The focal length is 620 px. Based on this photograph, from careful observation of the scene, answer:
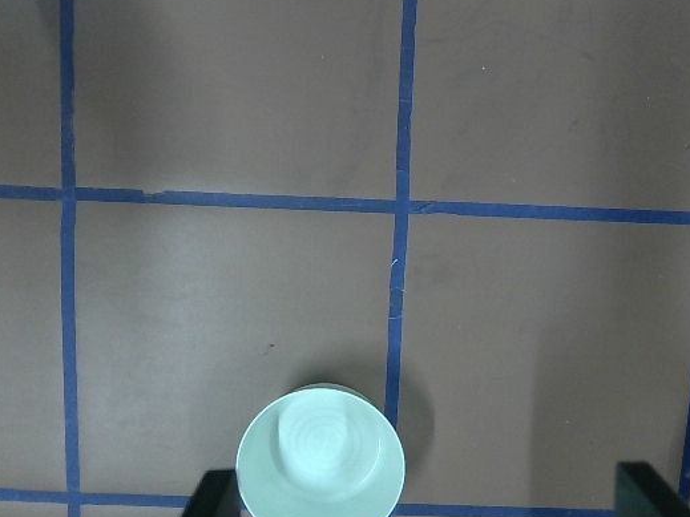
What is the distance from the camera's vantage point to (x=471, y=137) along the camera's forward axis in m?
0.448

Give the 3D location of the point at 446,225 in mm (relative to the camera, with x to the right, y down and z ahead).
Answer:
(75, -25, 457)

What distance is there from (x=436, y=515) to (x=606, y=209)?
0.892 feet

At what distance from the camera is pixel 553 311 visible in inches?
18.23

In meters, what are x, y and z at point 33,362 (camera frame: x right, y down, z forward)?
(-0.236, 0.079, 0.483)

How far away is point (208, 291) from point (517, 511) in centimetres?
29.8

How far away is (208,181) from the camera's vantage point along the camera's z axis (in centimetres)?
46.0

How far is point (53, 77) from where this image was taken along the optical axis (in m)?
0.454

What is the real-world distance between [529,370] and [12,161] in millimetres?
415

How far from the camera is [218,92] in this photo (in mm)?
451

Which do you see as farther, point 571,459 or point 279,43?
point 571,459

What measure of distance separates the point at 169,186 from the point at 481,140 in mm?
232

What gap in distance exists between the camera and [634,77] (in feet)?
1.435

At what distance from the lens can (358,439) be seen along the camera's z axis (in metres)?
0.480

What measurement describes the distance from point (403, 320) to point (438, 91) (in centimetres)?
17.2

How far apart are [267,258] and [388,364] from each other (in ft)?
0.402

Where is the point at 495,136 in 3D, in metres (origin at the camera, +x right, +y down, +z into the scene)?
(0.110, -0.090, 0.447)

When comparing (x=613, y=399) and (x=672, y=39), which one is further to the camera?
(x=613, y=399)

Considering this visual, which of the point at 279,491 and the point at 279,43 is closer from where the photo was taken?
the point at 279,43

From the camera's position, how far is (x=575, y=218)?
1.486 feet

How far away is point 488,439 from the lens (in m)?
0.479
